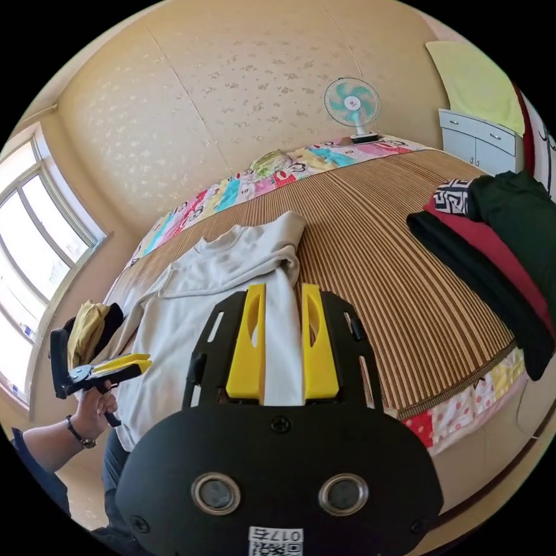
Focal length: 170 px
Relative to the camera, point x=310, y=166 sits at a depth of 0.970 m.
Of the pair point x=207, y=217 and point x=212, y=205, the one farther out is point x=212, y=205.
Point x=123, y=283 is at a depth of 0.958 m.
